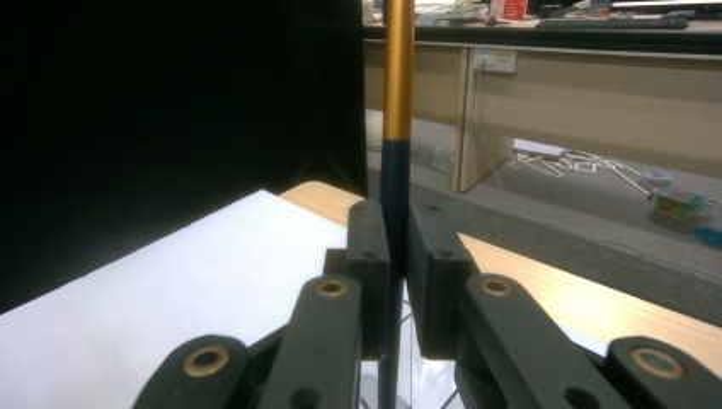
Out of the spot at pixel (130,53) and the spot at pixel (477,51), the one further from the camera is the spot at pixel (477,51).
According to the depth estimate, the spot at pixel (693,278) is one hundred thirty-three centimetres from the camera.
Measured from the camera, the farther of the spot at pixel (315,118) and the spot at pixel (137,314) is the spot at pixel (315,118).
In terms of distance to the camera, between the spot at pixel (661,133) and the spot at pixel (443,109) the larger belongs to the spot at pixel (443,109).
